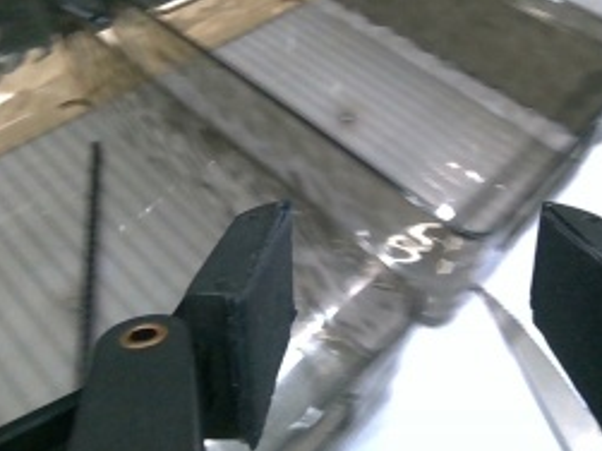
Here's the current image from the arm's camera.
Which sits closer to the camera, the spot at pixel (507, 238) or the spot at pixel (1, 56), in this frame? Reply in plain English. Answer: The spot at pixel (507, 238) is nearer.
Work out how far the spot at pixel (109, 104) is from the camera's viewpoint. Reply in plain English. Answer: I'd say 12 in.
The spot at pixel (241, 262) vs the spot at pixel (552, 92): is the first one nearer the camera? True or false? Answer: true
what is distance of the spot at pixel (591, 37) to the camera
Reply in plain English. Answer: I'd estimate 10 in.
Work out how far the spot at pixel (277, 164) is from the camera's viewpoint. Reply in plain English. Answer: It's 10 in away.
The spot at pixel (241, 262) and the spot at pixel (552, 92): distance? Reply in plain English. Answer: Looks like 11 in.
